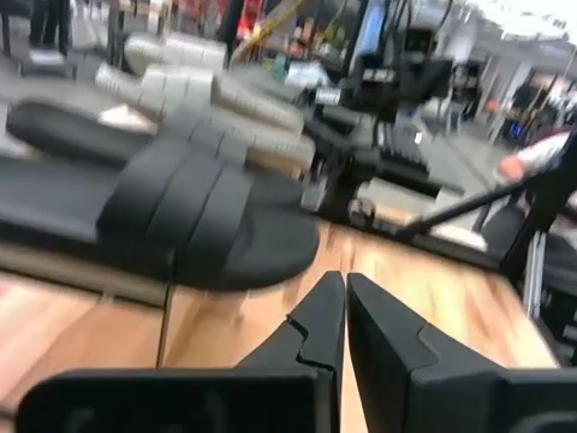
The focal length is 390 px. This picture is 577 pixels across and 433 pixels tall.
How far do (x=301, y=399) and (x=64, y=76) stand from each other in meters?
4.88

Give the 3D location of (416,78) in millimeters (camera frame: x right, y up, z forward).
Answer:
(171, 183, 511)

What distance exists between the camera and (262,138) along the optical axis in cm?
42.8

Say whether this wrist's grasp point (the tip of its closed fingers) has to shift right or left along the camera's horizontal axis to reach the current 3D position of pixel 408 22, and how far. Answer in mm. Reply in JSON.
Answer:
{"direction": "right", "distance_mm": 156}

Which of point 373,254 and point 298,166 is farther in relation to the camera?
point 373,254

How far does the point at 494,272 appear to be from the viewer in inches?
29.06

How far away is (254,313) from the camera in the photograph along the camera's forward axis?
0.48 meters

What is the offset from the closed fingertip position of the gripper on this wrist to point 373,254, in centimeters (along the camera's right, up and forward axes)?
(13.6, -4.8, 58.1)

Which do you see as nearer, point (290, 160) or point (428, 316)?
point (290, 160)

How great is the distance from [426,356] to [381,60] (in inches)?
21.06

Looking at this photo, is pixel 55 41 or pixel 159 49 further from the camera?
pixel 55 41

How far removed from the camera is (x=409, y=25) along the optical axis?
0.54 metres

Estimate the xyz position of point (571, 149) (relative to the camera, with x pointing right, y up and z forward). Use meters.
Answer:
(0.477, 0.112, 0.626)

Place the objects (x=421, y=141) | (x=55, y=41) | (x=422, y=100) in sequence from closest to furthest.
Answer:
(x=422, y=100)
(x=421, y=141)
(x=55, y=41)

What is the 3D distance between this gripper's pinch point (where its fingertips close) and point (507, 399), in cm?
7.5

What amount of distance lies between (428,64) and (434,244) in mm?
369

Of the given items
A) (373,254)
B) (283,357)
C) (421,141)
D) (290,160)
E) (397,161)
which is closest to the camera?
(283,357)

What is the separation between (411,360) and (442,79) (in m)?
0.51

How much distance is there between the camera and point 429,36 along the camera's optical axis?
1.777ft

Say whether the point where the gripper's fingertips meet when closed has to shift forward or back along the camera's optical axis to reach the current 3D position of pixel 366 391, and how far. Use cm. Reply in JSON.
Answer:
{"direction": "back", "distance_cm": 2.7}

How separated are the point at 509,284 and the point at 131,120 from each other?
27.64 inches

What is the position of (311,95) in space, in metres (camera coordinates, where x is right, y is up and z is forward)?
(0.049, 0.249, 0.806)

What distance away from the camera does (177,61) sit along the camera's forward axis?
0.48 m

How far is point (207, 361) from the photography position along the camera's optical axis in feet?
1.31

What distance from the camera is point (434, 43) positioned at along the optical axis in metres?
0.55

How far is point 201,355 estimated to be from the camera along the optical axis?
40.4cm

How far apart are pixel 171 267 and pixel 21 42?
502.9 centimetres
